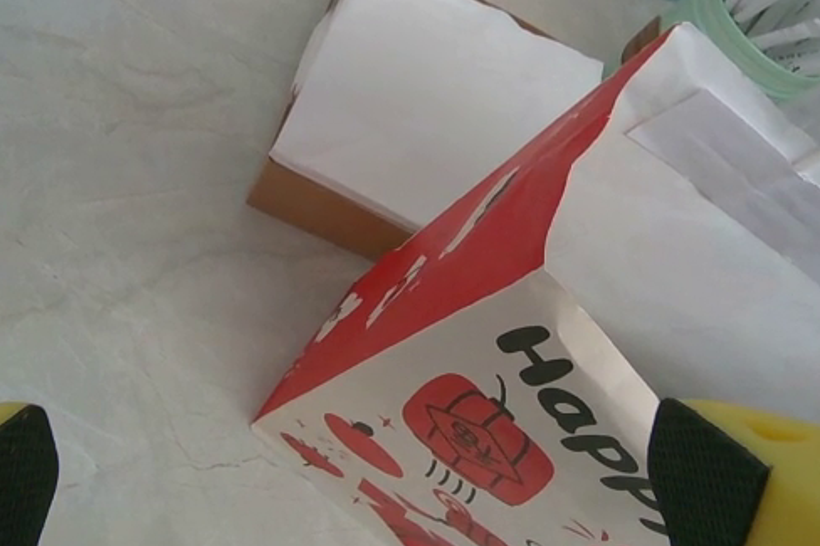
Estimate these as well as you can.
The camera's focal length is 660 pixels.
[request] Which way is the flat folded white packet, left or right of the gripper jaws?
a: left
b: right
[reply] b
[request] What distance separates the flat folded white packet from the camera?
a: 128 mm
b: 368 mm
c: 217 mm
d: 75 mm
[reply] c
